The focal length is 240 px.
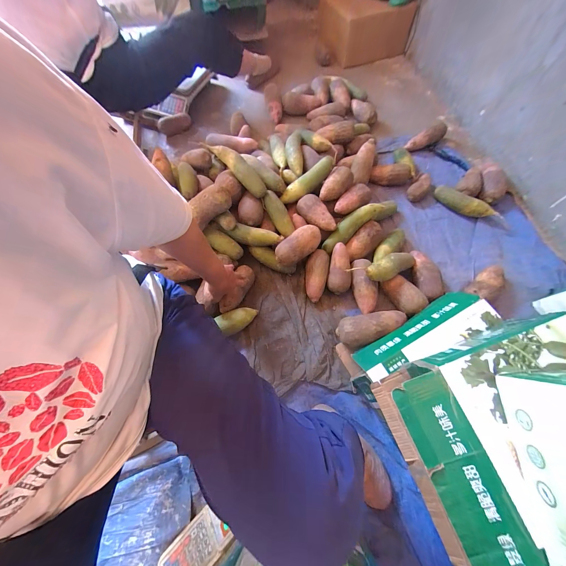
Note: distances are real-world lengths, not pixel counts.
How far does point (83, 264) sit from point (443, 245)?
95.0 centimetres

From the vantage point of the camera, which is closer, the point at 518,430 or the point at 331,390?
the point at 518,430

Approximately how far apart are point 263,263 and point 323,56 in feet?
3.459

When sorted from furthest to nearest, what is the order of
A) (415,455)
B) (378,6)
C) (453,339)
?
(378,6)
(453,339)
(415,455)

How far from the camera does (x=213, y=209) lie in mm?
658

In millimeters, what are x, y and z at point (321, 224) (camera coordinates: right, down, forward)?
(116, -179, 737)

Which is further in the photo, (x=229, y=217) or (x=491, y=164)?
(x=491, y=164)

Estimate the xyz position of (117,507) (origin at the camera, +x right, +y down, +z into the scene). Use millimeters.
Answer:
(-382, 517, 558)

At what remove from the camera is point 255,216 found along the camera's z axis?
0.736m

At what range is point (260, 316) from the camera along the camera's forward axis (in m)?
0.728

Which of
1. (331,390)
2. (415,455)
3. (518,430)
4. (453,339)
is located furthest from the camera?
(331,390)

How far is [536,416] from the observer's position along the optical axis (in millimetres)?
322

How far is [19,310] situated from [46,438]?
11.2cm

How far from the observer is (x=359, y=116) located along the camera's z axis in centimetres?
100.2

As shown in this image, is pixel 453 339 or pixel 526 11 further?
pixel 526 11

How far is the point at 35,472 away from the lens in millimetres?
188

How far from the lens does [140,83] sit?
2.593ft

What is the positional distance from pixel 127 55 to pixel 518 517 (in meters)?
1.331

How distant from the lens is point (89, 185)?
0.510 feet

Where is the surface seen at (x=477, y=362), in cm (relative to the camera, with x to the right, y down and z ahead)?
(31.9, 13.1, 39.8)

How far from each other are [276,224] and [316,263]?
0.577 feet

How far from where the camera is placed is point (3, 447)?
169mm

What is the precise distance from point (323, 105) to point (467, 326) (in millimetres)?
1009
